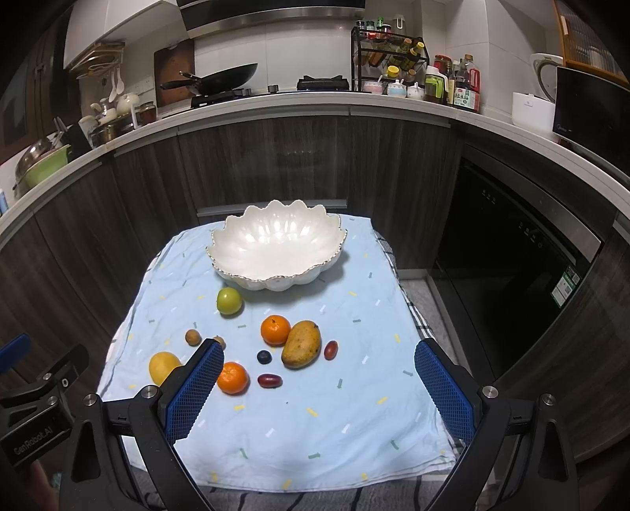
What's the depth of the yellow lemon near column 163, row 367 in this frame? No need to be exact. Spell it out.
=> eleven inches
the light blue cloth near column 315, row 424 vs the dark blueberry near column 265, row 357, which is further away
=> the dark blueberry
Which object, the black oven near column 511, row 251 or the spot at pixel column 160, row 96, has more distance to the camera?
=> the spot at pixel column 160, row 96
So how far away from us is the spot at pixel column 370, row 181 in this picture? No need to be exact. Spell it out.
=> thirty-one inches
Tell me how far into the scene the green apple near column 228, row 300 sits, measured from the camera. No need to be exact. Spell it out.
=> fifteen inches
Find which of the mango near column 301, row 343 and the spot at pixel column 338, row 70 lies farther from the camera.
=> the spot at pixel column 338, row 70
